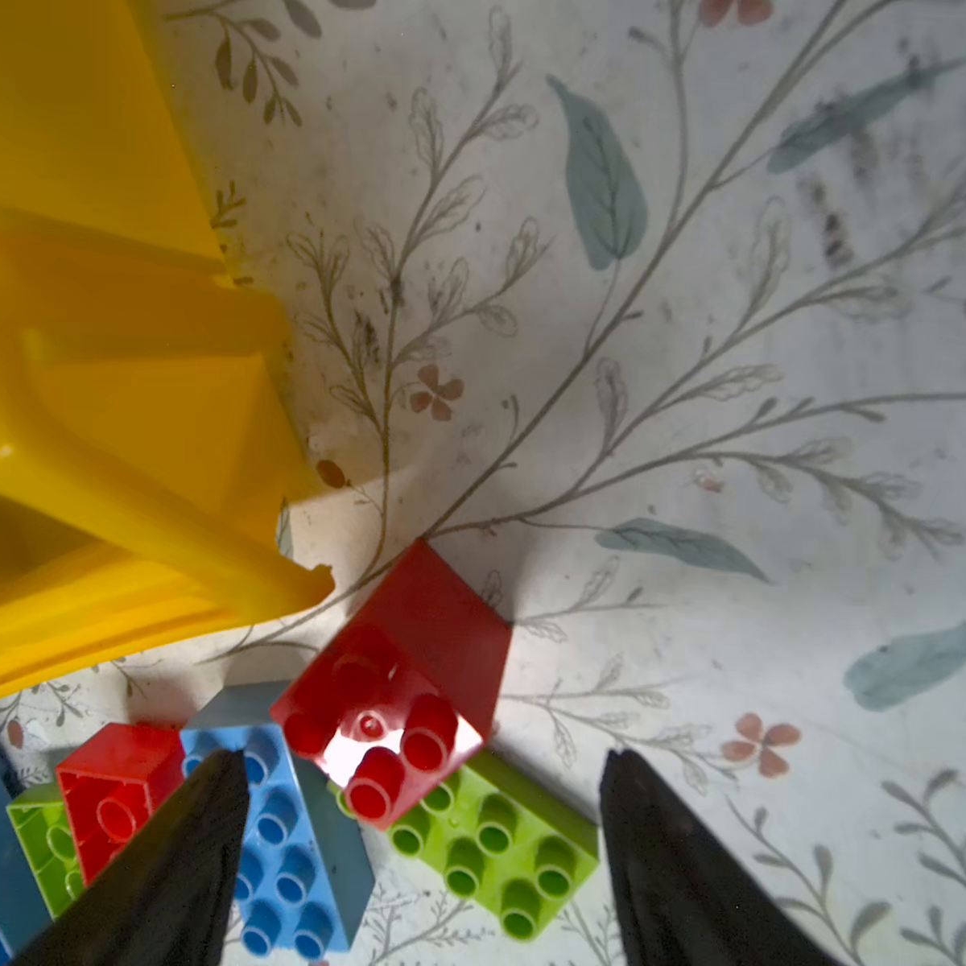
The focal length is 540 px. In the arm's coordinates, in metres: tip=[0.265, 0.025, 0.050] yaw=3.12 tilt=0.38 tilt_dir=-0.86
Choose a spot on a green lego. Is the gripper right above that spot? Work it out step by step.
Green lego: at (509, 847)
Going straight down, the gripper lands at: (434, 780)
Error right in the picture ≈ 0.011 m
Error up in the picture ≈ -0.036 m
Picture right, in the arm's axes = (cos(yaw), sin(yaw)) = (cos(3.12), sin(3.12)) = (-1.000, 0.022)
Picture up, in the arm's axes = (-sin(yaw), cos(yaw)) = (-0.022, -1.000)
Move = error right * picture right + error up * picture up = 0.011 * (-1.000, 0.022) + (-0.036) * (-0.022, -1.000) = (-0.010, 0.036) m
Target = tip + move = (0.265, 0.025) + (-0.010, 0.036) = (0.255, 0.061) m
Distance to move = sqrt((-0.010)^2 + 0.036^2) = 0.037 m
Lined up (within 0.02 m)? 0.037 >= 0.02, so no
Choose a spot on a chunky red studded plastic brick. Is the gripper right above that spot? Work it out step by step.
Chunky red studded plastic brick: at (385, 712)
Going straight down, the gripper lands at: (434, 780)
Error right in the picture ≈ -0.010 m
Error up in the picture ≈ 0.010 m
Picture right, in the arm's axes = (cos(yaw), sin(yaw)) = (cos(3.12), sin(3.12)) = (-1.000, 0.022)
Picture up, in the arm's axes = (-sin(yaw), cos(yaw)) = (-0.022, -1.000)
Move = error right * picture right + error up * picture up = -0.010 * (-1.000, 0.022) + 0.010 * (-0.022, -1.000) = (0.010, -0.010) m
Target = tip + move = (0.265, 0.025) + (0.010, -0.010) = (0.275, 0.015) m
Distance to move = sqrt(0.010^2 + (-0.010)^2) = 0.014 m
Lined up (within 0.02 m)? 0.014 < 0.02, so yes
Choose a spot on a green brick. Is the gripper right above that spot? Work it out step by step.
Green brick: at (37, 813)
Going straight down, the gripper lands at: (434, 780)
Error right in the picture ≈ -0.146 m
Error up in the picture ≈ -0.071 m
Picture right, in the arm's axes = (cos(yaw), sin(yaw)) = (cos(3.12), sin(3.12)) = (-1.000, 0.022)
Picture up, in the arm's axes = (-sin(yaw), cos(yaw)) = (-0.022, -1.000)
Move = error right * picture right + error up * picture up = -0.146 * (-1.000, 0.022) + (-0.071) * (-0.022, -1.000) = (0.148, 0.068) m
Target = tip + move = (0.265, 0.025) + (0.148, 0.068) = (0.413, 0.093) m
Distance to move = sqrt(0.148^2 + 0.068^2) = 0.163 m
Lined up (within 0.02 m)? 0.163 >= 0.02, so no
